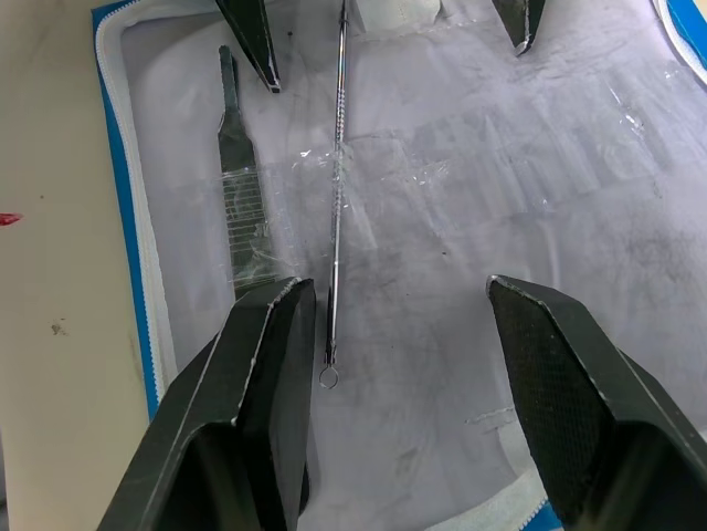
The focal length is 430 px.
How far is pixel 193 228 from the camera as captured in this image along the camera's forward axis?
0.362 feet

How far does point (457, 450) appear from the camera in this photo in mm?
97

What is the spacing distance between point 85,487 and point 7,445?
22 millimetres

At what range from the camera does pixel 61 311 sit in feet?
0.357

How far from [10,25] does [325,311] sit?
0.138m

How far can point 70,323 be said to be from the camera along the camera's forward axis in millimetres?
108

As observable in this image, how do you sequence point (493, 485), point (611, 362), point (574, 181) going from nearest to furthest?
point (611, 362) < point (493, 485) < point (574, 181)

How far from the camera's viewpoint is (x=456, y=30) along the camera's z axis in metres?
0.131

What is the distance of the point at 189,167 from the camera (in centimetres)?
11.6

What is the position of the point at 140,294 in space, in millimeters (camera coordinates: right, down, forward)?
(-54, 9, 108)

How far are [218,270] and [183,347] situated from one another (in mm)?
20

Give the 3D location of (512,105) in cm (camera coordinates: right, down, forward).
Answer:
(4.4, -4.4, 12.3)

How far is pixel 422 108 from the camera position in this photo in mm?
122

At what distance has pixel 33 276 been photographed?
11.1cm

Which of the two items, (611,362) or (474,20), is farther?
(474,20)

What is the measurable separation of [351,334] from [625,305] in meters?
0.068

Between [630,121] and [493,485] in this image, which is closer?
[493,485]

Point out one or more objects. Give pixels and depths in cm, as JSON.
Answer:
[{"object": "slim probe", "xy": [337, 178], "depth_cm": 11.5}]
